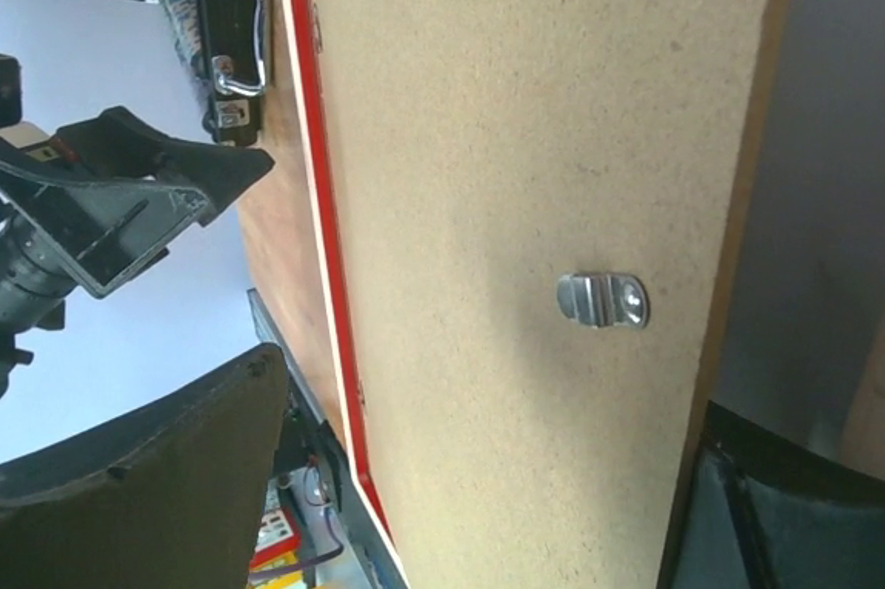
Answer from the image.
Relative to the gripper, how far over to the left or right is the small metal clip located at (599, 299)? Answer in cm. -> 3.0 right
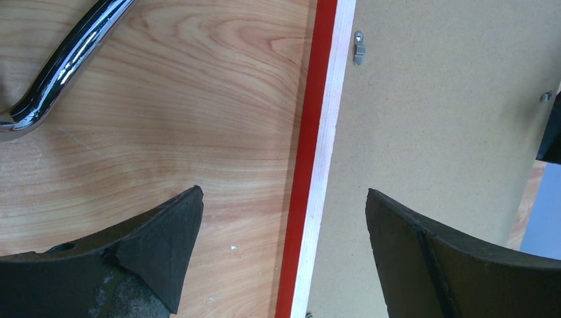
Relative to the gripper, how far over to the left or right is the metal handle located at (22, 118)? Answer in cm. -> 10.8 left
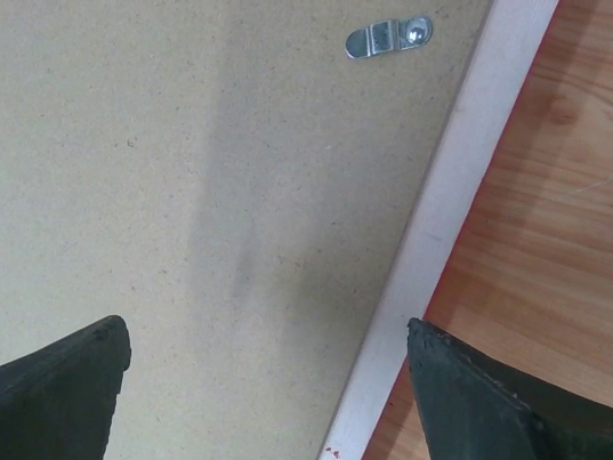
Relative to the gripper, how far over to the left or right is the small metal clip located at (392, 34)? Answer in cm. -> 3.6 right
